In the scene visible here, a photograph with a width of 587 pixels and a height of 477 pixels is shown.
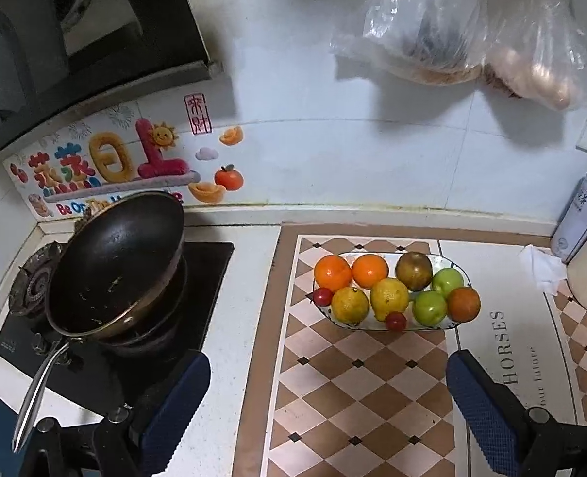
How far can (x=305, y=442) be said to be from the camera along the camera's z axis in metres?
0.330

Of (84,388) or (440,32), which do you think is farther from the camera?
(84,388)

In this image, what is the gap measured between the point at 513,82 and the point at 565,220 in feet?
1.232

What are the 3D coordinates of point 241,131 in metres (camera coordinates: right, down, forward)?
(-0.095, -0.189, 0.501)

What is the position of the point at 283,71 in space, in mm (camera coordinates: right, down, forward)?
(-21, -260, 412)

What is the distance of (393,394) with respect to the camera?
0.361m

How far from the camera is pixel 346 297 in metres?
0.418

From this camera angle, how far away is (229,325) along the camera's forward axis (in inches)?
18.73

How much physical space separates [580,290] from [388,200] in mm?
464

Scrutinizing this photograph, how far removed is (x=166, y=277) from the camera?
1.300 feet

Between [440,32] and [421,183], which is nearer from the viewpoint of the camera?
[440,32]

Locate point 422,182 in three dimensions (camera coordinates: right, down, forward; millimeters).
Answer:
(241, -111, 521)

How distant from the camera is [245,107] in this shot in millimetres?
466

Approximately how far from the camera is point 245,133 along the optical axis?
1.655ft

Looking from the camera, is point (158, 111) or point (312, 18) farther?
point (158, 111)

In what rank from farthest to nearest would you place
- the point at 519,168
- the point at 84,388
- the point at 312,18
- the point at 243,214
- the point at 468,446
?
the point at 243,214
the point at 519,168
the point at 84,388
the point at 312,18
the point at 468,446

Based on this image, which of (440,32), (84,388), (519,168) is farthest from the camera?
(519,168)

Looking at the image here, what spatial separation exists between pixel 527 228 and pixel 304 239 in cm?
51.4

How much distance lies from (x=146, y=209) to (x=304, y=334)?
0.374 m

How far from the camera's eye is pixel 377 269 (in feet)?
1.504

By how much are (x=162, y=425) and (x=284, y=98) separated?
0.471 m

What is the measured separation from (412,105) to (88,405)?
756mm

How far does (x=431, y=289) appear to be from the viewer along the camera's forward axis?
440 mm
